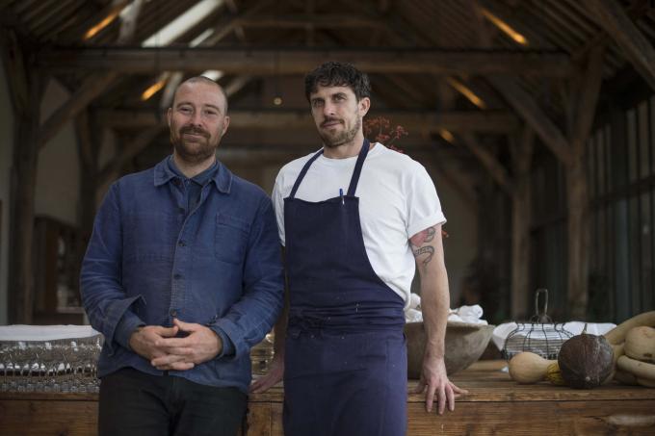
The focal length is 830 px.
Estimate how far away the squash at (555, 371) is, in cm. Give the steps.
Opposite edges: (556, 360), (556, 385)
Actual size ≈ 6.9 cm
Apparent size = 385 - 360 = 25 px
Distance = focal length * actual size / apparent size = 830 * 6.9 / 25 = 229.1 cm
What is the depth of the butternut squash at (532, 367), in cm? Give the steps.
Opposite edges: (508, 362), (556, 362)
Actual size ≈ 14.3 cm
Apparent size = 556 - 508 = 48 px
Distance = focal length * actual size / apparent size = 830 * 14.3 / 48 = 247.3 cm
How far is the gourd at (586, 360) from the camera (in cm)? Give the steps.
Opposite edges: (557, 360), (615, 360)
Actual size ≈ 15.7 cm
Apparent size = 615 - 557 = 58 px
Distance = focal length * actual size / apparent size = 830 * 15.7 / 58 = 224.7 cm
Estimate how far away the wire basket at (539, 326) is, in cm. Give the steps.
Opposite edges: (548, 290), (504, 357)
Actual size ≈ 26.4 cm
Apparent size = sqrt((548 - 504)^2 + (357 - 290)^2) = 80 px
Distance = focal length * actual size / apparent size = 830 * 26.4 / 80 = 273.9 cm
